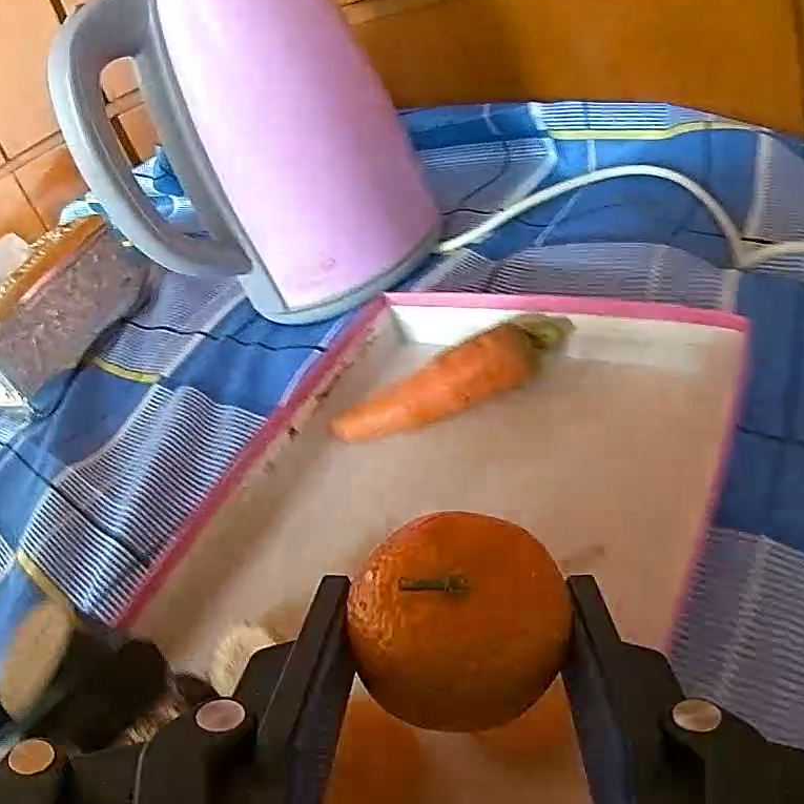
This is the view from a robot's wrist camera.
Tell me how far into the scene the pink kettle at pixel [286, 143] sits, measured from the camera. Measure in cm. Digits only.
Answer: 32.5
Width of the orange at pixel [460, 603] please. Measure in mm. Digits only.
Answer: 37
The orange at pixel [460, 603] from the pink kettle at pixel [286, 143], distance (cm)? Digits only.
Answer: 30.6
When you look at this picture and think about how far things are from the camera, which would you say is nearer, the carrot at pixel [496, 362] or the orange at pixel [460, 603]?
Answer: orange
